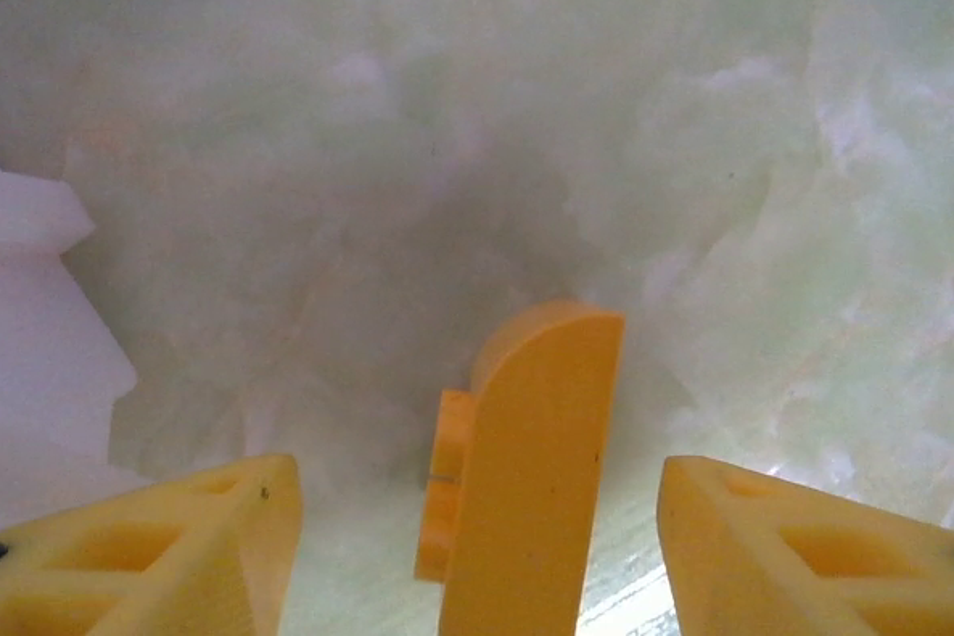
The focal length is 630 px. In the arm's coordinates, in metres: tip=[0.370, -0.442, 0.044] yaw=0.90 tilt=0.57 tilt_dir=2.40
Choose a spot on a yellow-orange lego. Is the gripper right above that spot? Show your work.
Yellow-orange lego: at (538, 459)
Going straight down, the gripper lands at: (478, 446)
Gap right in the image: about 0.008 m
Gap up in the image: about 0.000 m
Image right, in the arm's axes = (cos(yaw), sin(yaw)) = (cos(0.90), sin(0.90)) = (0.622, 0.783)
Image up, in the arm's axes = (-sin(yaw), cos(yaw)) = (-0.783, 0.622)
Move = gap right * image right + gap up * image up = 0.008 * (0.622, 0.783) + 0.000 * (-0.783, 0.622) = (0.005, 0.006) m
New position = tip + move = (0.370, -0.442) + (0.005, 0.006) = (0.375, -0.436) m
Distance to move = sqrt(0.005^2 + 0.006^2) = 0.008 m
Lined up (within 0.02 m)? 0.008 < 0.02, so yes
